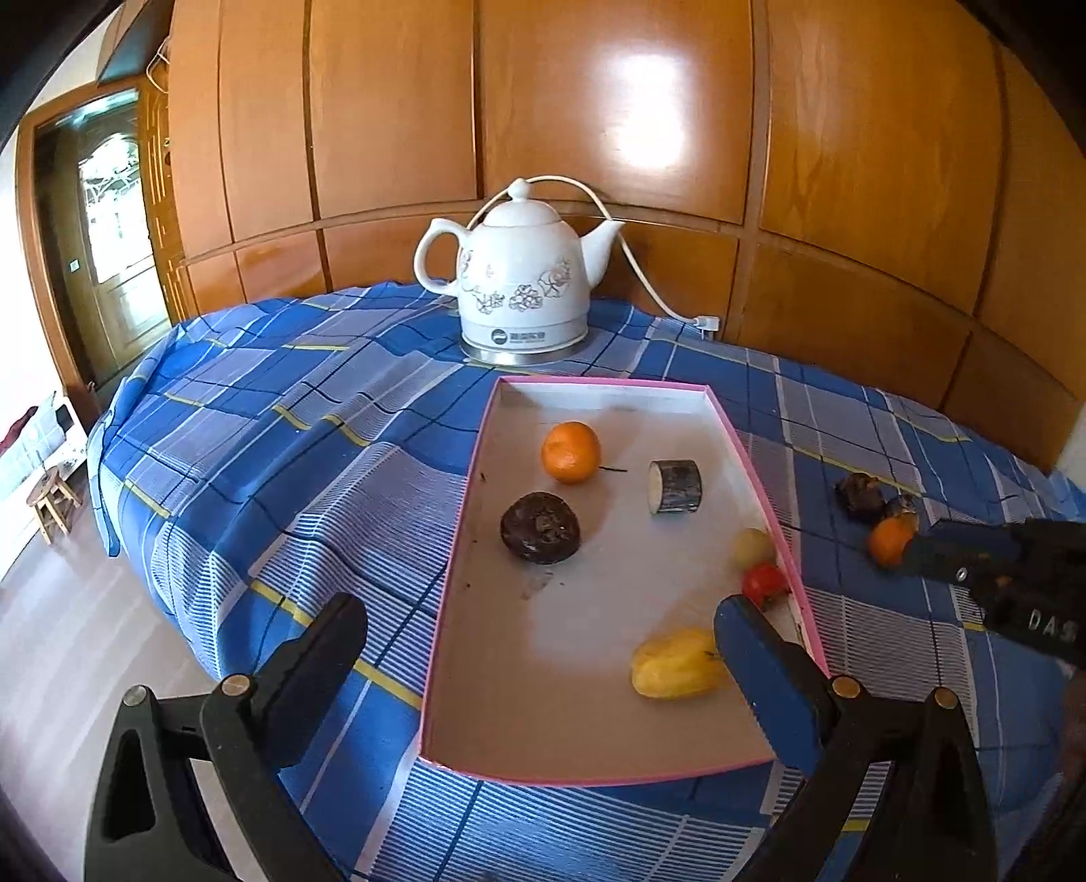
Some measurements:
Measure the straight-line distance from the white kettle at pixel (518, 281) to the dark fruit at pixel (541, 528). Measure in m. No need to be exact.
about 0.27 m
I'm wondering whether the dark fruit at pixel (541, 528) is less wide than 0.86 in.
nope
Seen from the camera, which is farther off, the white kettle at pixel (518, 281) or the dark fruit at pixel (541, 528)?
the white kettle
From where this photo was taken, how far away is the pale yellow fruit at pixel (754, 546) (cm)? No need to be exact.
about 22 cm
